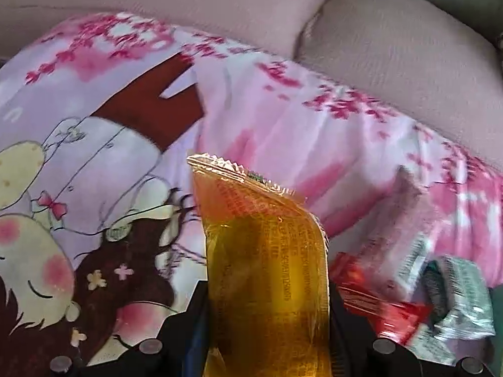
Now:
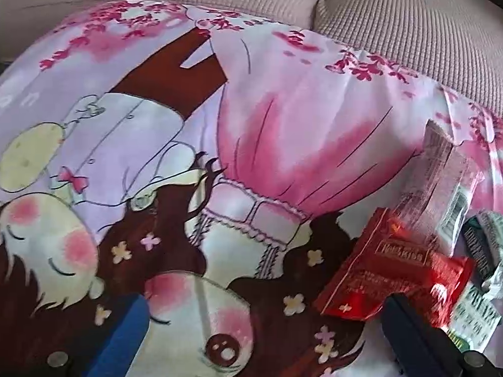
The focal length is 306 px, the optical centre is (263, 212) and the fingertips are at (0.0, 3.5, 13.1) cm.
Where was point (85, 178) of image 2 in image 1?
[64, 205]
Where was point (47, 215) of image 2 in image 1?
[27, 237]
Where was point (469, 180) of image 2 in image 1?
[431, 228]
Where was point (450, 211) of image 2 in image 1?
[409, 259]
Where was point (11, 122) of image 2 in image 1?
out of view
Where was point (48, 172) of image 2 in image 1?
[28, 194]
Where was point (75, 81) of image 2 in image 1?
[58, 100]
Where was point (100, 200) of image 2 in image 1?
[77, 228]
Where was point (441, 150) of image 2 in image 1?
[406, 198]
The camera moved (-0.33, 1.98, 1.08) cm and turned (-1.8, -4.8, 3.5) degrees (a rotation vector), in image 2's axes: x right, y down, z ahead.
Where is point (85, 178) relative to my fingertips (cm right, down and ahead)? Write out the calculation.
Same point in image 1: (64, 205)
Lens distortion: too large to triangulate
Depth ≈ 17.8 cm
Right of the camera ≈ -11.8 cm
Down from the camera ≈ -2.2 cm
Offset = (right, down, depth) - fingertips = (-11.8, -2.2, 17.8) - (0.0, 3.5, 13.1) = (-11.8, -5.7, 4.7) cm
Would the fingertips close on that exact spot? no
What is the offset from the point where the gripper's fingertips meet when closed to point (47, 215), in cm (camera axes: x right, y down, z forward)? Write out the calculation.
Same point in image 1: (27, 237)
Lens distortion: too large to triangulate
Depth ≈ 16.6 cm
Right of the camera ≈ -14.3 cm
Down from the camera ≈ 0.2 cm
Offset = (right, down, depth) - fingertips = (-14.3, 0.2, 16.6) - (0.0, 3.5, 13.1) = (-14.3, -3.3, 3.5) cm
Would the fingertips close on that exact spot? no
